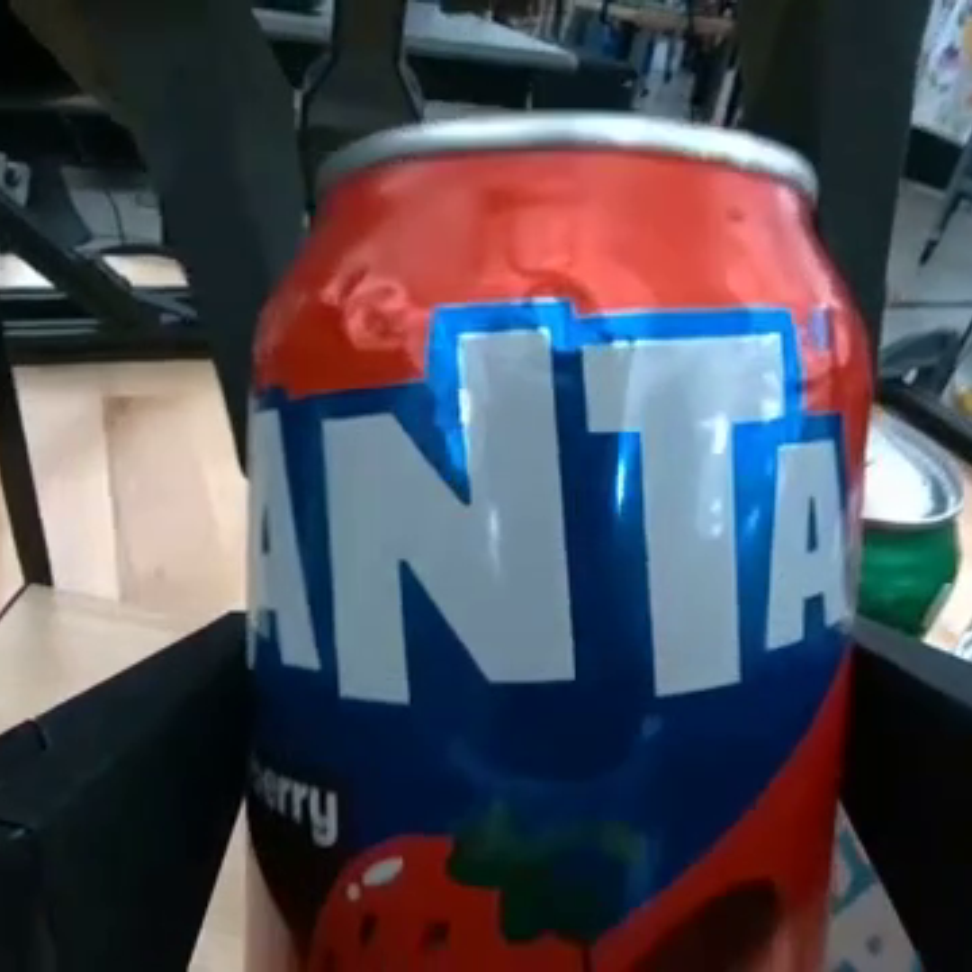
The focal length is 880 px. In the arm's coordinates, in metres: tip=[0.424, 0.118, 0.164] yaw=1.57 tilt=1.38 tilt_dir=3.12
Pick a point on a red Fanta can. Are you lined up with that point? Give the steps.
Red Fanta can: pixel (562, 541)
Spot straight below the gripper: (544, 639)
Offset right in the picture ≈ -0.006 m, ignoring height (the point only appears right of the landing spot because of the viewpoint)
Offset up in the picture ≈ -0.024 m, ignoring height (the point only appears above the landing spot because of the viewpoint)
Picture right, in the arm's axes = (cos(yaw), sin(yaw)) = (cos(1.57), sin(1.57)) = (0.001, 1.000)
Picture up, in the arm's axes = (-sin(yaw), cos(yaw)) = (-1.000, 0.001)
Move = offset right × picture right + offset up × picture up = -0.006 × (0.001, 1.000) + (-0.024) × (-1.000, 0.001) = (0.024, -0.006) m
New position = tip + move = (0.424, 0.118) + (0.024, -0.006) = (0.448, 0.112) m
Length of the move = √(0.024² + (-0.006)²) = 0.025 m
Lined up (within 0.02 m)? 0.025 ≥ 0.02, so no
